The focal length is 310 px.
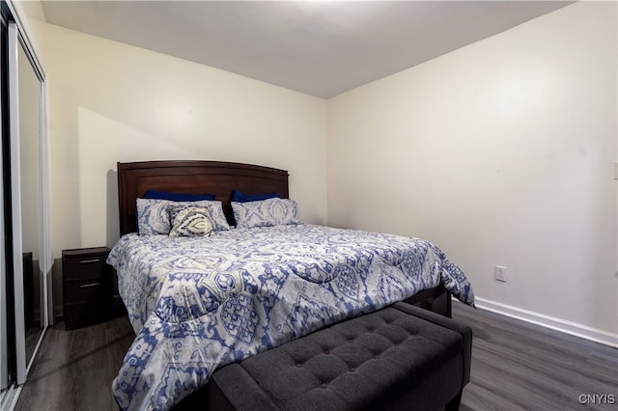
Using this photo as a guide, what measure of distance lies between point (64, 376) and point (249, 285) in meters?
1.33

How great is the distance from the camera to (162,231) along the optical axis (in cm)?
264

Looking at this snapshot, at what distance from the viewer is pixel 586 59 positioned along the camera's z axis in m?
2.22

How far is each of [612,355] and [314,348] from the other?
6.78 ft

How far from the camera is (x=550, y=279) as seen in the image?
95.5 inches

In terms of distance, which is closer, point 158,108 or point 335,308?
point 335,308

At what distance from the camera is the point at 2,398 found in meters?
1.46

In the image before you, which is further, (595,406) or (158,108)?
(158,108)

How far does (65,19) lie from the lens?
249 centimetres

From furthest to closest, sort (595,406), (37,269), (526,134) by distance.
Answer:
(526,134), (37,269), (595,406)

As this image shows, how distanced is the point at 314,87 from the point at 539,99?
7.92ft

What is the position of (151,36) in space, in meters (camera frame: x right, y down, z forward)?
(-1.38, -1.48, 2.73)

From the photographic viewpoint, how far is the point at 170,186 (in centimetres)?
305

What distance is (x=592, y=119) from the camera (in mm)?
2207

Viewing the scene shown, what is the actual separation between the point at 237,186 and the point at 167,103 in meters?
1.08

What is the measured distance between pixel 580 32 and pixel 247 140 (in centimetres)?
309

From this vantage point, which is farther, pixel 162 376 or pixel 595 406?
pixel 595 406

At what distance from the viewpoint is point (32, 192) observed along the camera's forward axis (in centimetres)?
204

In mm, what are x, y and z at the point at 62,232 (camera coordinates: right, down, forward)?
(-2082, 232, 2643)

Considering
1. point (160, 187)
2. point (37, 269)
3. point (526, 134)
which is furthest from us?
point (160, 187)

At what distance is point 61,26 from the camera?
2.59 meters

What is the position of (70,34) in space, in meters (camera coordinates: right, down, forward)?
(-2.01, -1.44, 2.64)

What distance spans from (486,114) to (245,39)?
7.31ft
